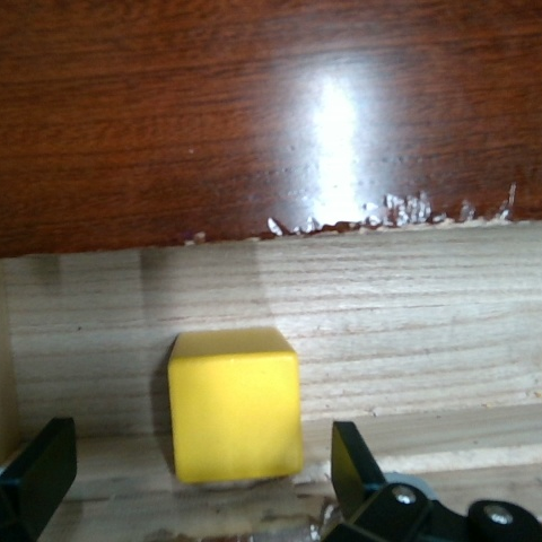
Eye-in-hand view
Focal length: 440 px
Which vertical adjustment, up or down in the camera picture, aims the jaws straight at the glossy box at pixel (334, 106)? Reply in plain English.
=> Shift up.
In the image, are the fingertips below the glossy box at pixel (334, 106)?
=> Yes.
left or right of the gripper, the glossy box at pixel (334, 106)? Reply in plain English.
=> It's right for the glossy box at pixel (334, 106).
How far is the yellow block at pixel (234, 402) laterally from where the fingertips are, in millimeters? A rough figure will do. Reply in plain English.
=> 10mm right, roughly.
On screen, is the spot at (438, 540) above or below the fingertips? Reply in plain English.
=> The spot at (438, 540) appears below the fingertips in the picture.
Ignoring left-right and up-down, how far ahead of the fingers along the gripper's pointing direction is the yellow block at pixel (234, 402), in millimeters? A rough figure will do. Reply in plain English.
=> 6mm.
